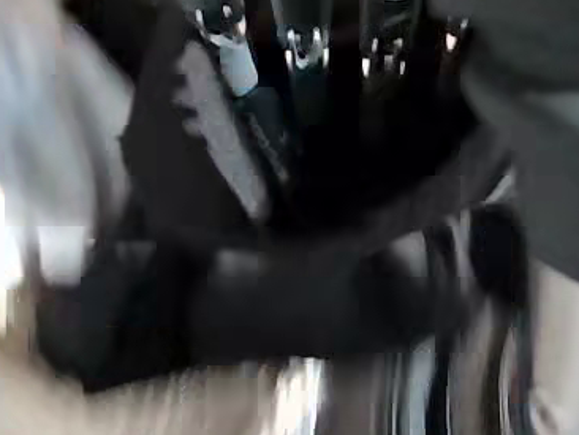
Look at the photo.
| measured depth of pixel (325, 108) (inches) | 5.7 |
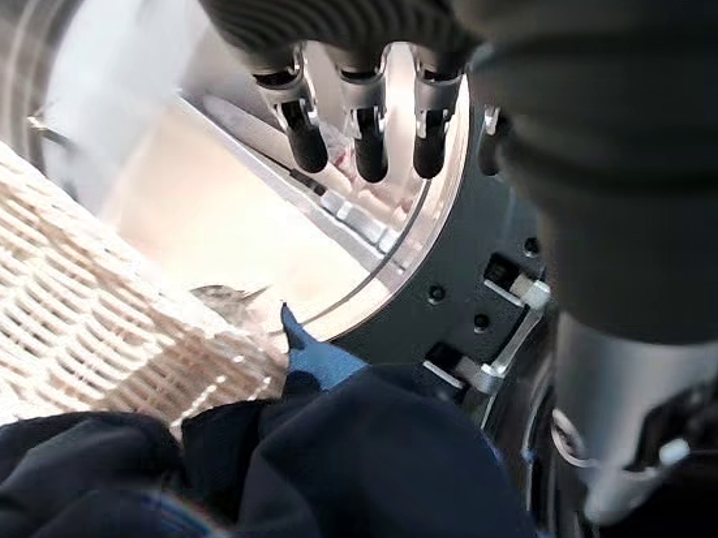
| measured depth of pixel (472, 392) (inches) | 11.3 |
